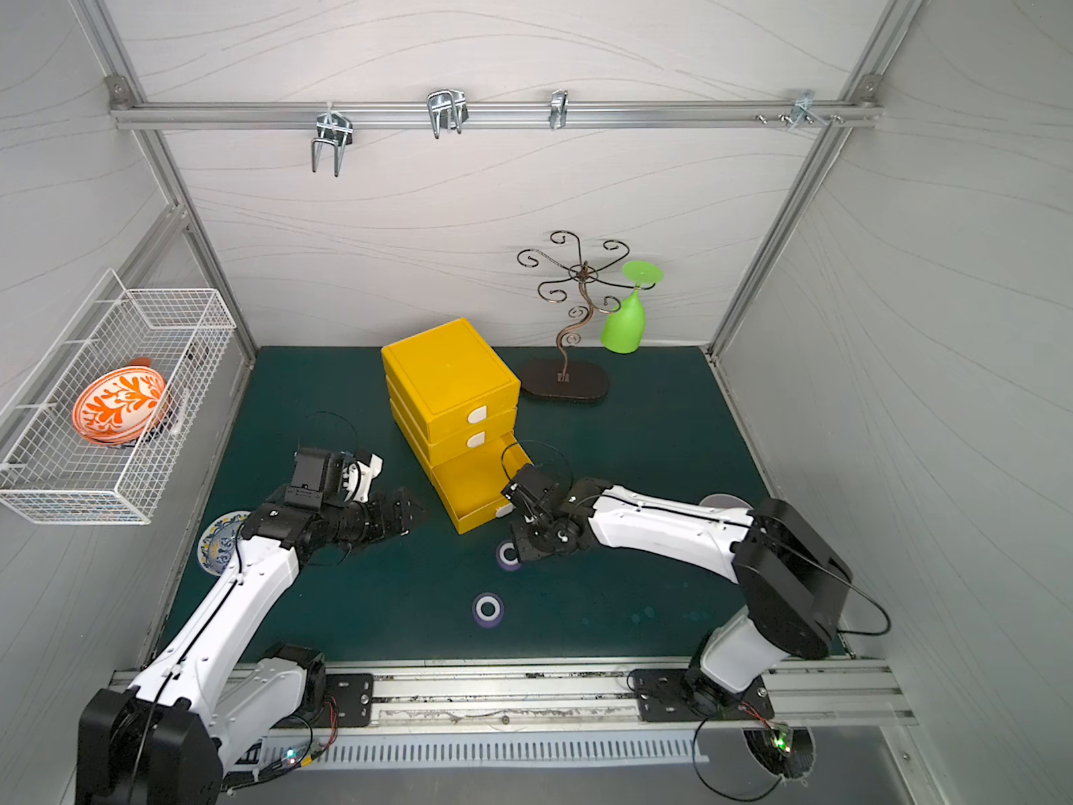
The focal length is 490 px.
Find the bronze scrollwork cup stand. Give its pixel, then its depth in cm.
(563, 378), 116.1 cm
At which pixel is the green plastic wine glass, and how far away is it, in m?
(622, 325), 0.962 m
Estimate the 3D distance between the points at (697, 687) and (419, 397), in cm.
59.0
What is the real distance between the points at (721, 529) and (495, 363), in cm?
50.3
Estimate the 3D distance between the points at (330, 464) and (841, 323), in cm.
90.5
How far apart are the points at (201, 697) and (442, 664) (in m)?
0.468
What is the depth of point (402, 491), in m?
0.723
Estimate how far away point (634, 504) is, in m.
0.581
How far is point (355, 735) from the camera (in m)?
0.725
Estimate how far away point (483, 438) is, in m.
0.936
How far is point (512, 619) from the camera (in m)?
0.831
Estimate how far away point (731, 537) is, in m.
0.486
